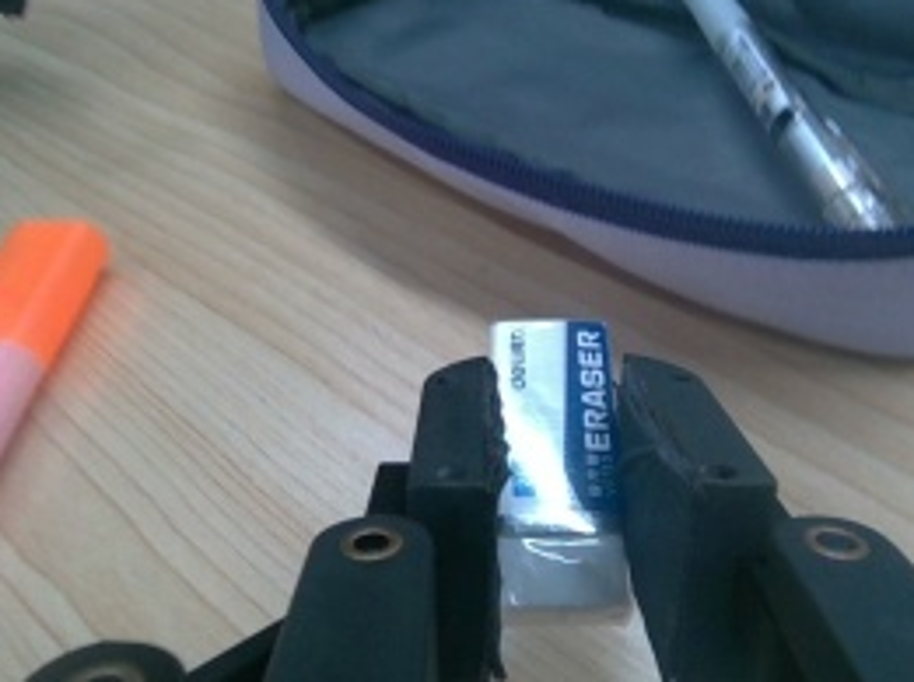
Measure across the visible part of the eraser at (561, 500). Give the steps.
True span ≈ 3.7 cm
Edge pixels: (554, 318), (566, 611)
Span in the image = √((566 − 554)² + (611 − 318)²) = 293 px
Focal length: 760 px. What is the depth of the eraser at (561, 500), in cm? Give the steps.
Distance = focal length × true span ÷ span in the image = 760 × 3.7 ÷ 293 = 9.6 cm
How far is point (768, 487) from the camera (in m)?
0.07
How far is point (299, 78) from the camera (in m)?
0.21
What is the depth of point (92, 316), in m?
0.19
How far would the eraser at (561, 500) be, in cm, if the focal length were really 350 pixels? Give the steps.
Distance = focal length × true span ÷ span in the image = 350 × 3.7 ÷ 293 = 4.4 cm
